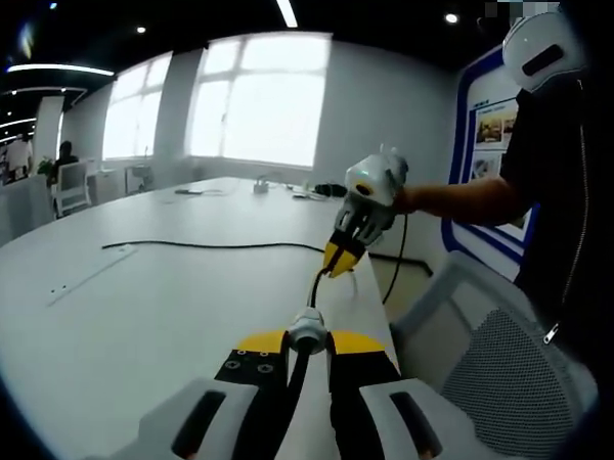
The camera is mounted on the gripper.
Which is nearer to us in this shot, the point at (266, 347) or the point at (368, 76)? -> point at (266, 347)
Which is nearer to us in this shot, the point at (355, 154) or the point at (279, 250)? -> point at (279, 250)
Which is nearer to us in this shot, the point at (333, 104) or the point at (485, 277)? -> point at (485, 277)
